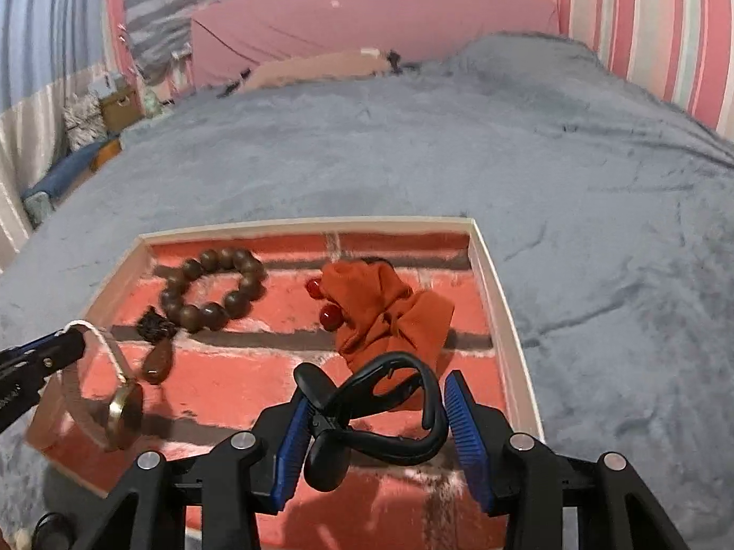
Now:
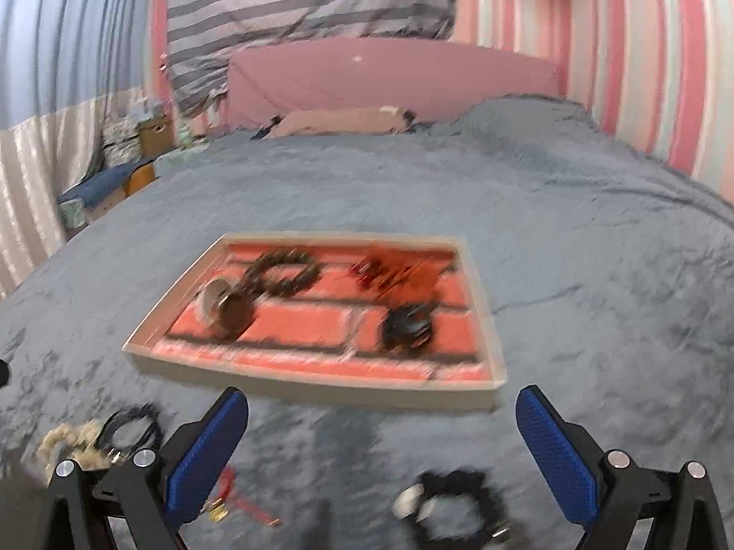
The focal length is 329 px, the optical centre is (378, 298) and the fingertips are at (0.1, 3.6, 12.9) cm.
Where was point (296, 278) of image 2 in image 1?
[227, 300]
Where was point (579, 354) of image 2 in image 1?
[653, 416]
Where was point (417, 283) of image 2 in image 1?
[411, 312]
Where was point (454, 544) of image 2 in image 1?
out of view
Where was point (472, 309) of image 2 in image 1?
[496, 346]
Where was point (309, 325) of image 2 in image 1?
[243, 386]
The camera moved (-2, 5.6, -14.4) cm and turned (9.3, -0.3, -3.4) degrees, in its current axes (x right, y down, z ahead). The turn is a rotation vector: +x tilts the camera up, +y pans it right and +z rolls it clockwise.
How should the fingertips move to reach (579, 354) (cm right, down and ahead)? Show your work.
In image 1: (653, 416)
Lens distortion: too large to triangulate
Depth ≈ 28.2 cm
Right of the camera ≈ 20.2 cm
Down from the camera ≈ 5.6 cm
Offset = (right, down, depth) - fingertips = (20.2, 5.6, 28.2) - (0.1, 3.6, 12.9) = (20.1, 2.0, 15.3) cm
Would closing now pinch that exact spot? no
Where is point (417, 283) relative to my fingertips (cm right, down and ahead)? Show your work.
In image 1: (411, 312)
Lens distortion: small
Without the rotation = (411, 312) rotated by (-9.3, 0.3, 3.4) degrees = (411, 368)
Disparity in y = 368 - 283 = 85 px
Pixels from centre = 368 - 298 = 70 px
Depth = (focal length × move down - pixels from centre × move ahead) / disparity = (329 × 5.6 - 70 × (-14.4)) / 85 = (1842.4 - (-1008)) / 85 = 2850.4 / 85 = 33.5 cm
Right of the camera = (x - centre x) × depth / focal length = (417 - 378) × 33.5 / 329 = 4.0 cm
Down from the camera = (y - centre y) × depth / focal length = (283 - 298) × 33.5 / 329 = -1.5 cm
Offset = (right, down, depth) - fingertips = (4.0, -1.5, 33.5) - (0.1, 3.6, 12.9) = (3.9, -5.1, 20.6) cm
Would closing now pinch that exact spot? no
